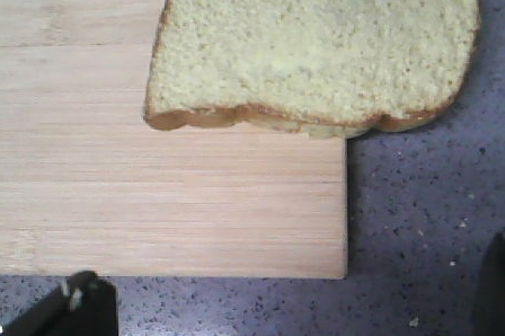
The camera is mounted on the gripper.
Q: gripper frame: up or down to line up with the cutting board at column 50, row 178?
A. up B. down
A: B
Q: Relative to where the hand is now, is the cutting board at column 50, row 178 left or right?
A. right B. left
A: B
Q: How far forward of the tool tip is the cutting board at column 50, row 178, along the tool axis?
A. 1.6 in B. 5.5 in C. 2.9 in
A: B
